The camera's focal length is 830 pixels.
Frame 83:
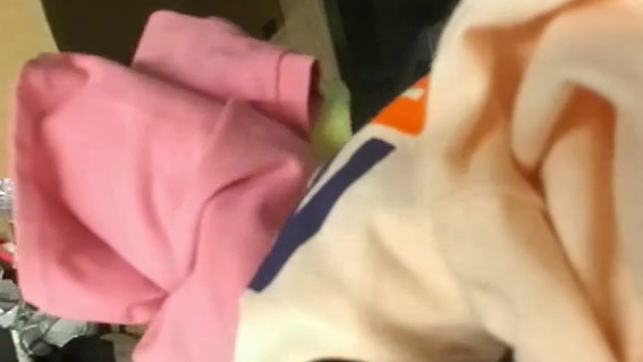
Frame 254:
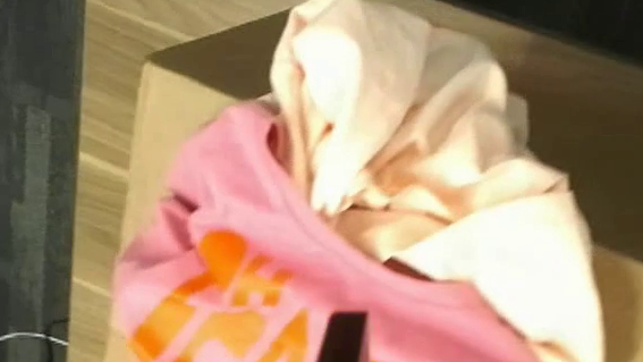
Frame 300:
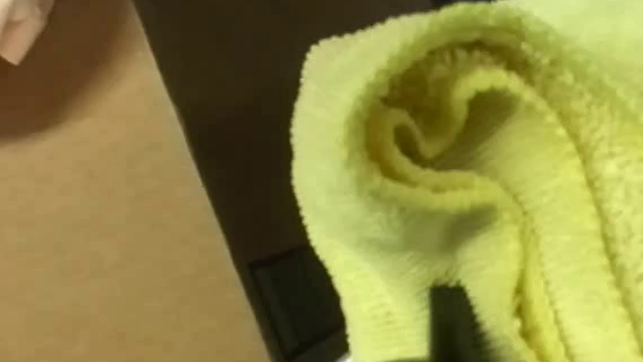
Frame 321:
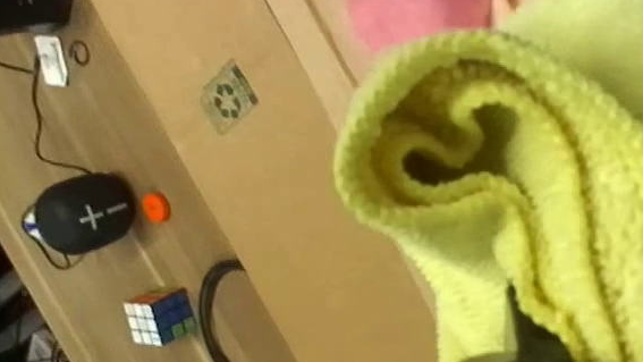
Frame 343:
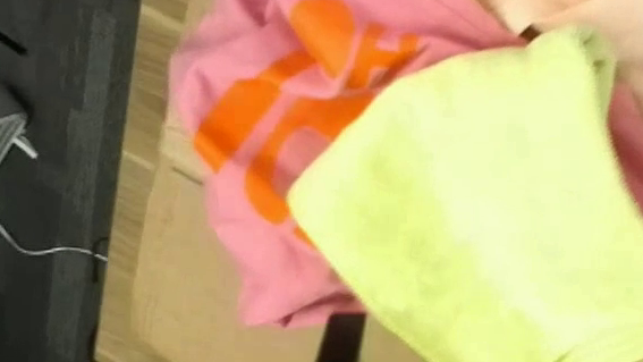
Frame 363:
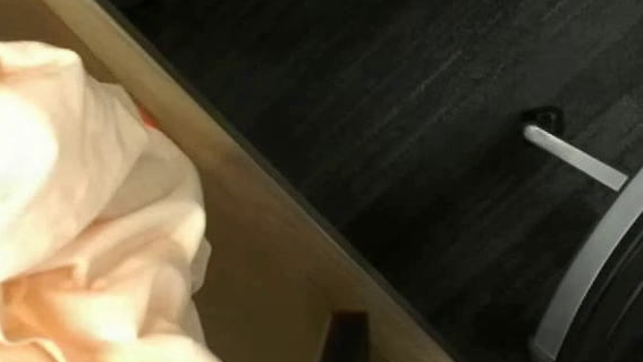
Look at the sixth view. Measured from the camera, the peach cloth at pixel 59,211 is 346 mm away.
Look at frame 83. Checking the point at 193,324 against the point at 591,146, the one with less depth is the point at 591,146.
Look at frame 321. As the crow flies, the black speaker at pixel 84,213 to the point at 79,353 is 375 mm.
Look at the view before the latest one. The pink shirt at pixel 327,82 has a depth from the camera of 366 mm.
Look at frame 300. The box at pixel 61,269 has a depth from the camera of 324 mm.
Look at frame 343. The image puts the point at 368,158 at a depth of 357 mm.
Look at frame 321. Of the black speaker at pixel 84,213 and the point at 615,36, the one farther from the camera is the black speaker at pixel 84,213.
